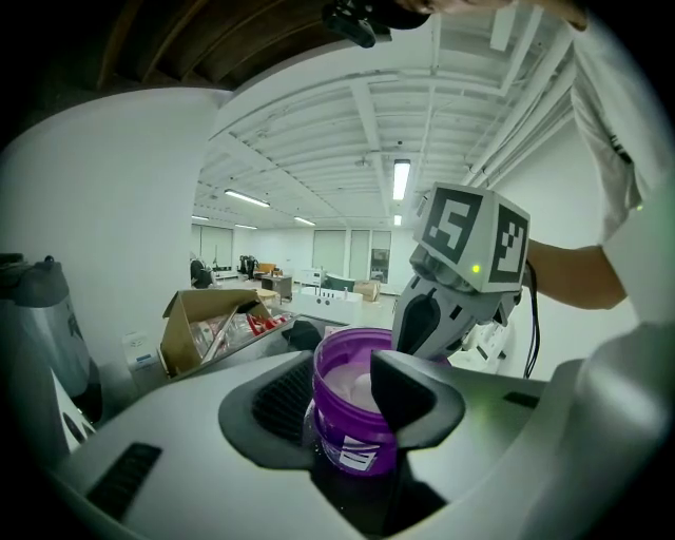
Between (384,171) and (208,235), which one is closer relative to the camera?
(384,171)

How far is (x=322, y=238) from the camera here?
4972 millimetres

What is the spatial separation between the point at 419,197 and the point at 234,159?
3686mm

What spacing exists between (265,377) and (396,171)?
227.5 centimetres

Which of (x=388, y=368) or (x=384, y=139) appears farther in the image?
(x=384, y=139)

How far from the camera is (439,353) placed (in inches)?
4.87

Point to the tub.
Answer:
[340,427]

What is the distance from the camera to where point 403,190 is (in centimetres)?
226.8

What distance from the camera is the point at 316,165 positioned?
92.71 inches

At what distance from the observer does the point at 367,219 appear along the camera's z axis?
4536 millimetres

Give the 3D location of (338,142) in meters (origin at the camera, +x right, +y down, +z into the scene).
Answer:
(-0.040, -1.706, 1.757)

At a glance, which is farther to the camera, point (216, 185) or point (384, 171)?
point (216, 185)

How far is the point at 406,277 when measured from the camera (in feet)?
16.092

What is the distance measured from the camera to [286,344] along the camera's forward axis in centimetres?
46.8

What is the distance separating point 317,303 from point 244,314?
2.424 m

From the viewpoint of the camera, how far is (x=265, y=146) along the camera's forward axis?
1793 millimetres

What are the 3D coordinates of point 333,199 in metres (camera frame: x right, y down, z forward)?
(-0.185, -1.866, 3.877)

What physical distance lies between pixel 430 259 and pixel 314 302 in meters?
3.287
